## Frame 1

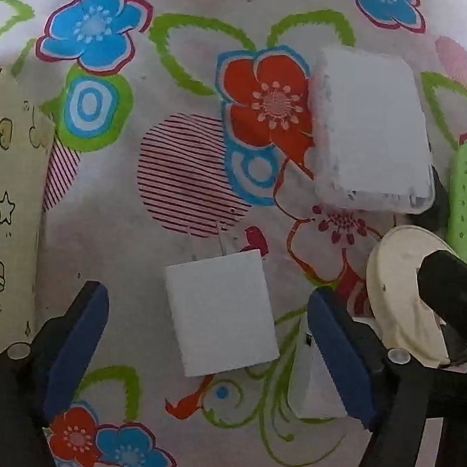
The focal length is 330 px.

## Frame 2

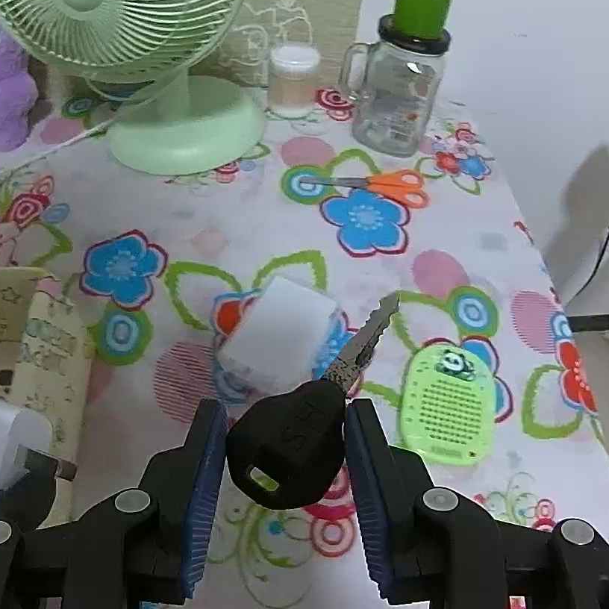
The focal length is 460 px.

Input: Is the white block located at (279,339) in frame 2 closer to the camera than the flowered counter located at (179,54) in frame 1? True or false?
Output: False.
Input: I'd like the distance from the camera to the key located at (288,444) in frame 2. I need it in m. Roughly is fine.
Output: 0.12 metres.
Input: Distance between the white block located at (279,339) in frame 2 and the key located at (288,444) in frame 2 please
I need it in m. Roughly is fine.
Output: 0.19 metres.
